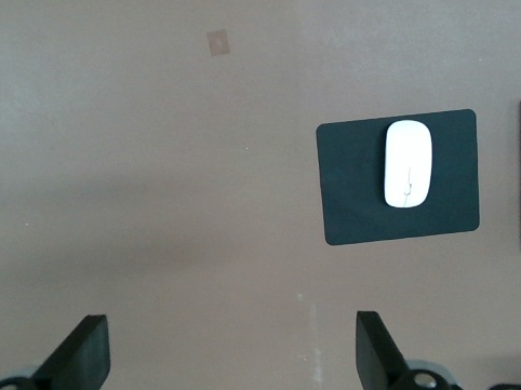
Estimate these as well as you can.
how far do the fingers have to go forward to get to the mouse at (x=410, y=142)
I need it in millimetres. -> 366
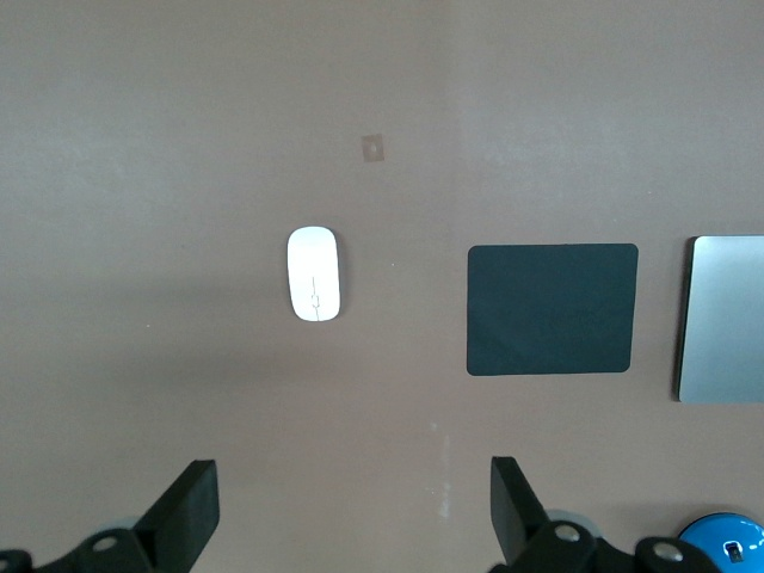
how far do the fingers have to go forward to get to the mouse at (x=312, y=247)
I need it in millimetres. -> 382
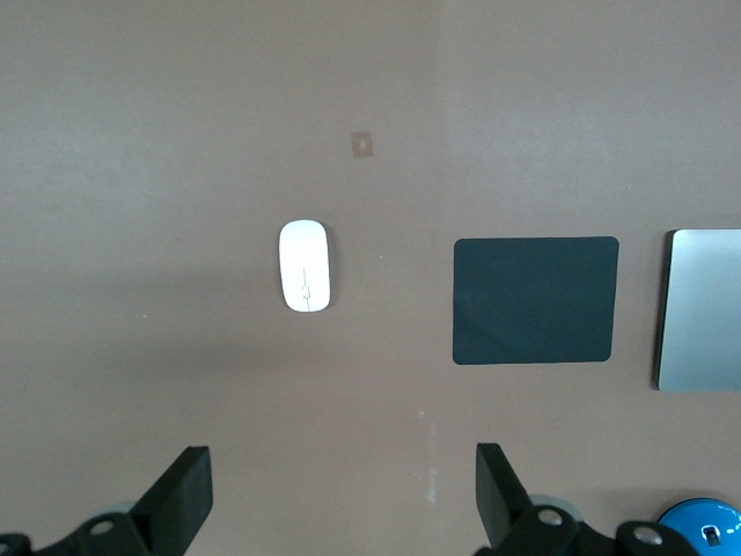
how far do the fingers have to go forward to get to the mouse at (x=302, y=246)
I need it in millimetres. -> 383
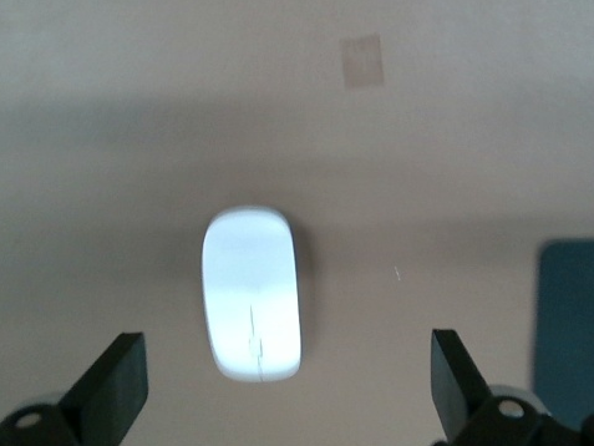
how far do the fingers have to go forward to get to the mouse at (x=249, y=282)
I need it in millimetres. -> 136
